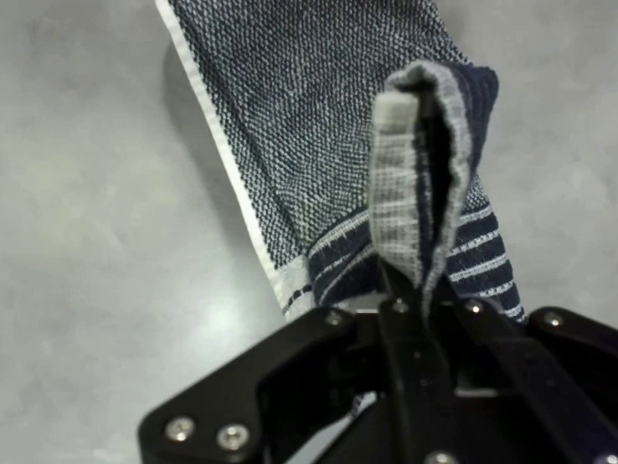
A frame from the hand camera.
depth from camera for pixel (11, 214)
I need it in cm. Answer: 33.4
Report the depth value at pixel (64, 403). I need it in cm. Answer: 36.0
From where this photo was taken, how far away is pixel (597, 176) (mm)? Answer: 377
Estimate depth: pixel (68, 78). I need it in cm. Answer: 32.4
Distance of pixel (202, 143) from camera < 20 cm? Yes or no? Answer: No
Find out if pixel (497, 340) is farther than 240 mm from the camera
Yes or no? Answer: No
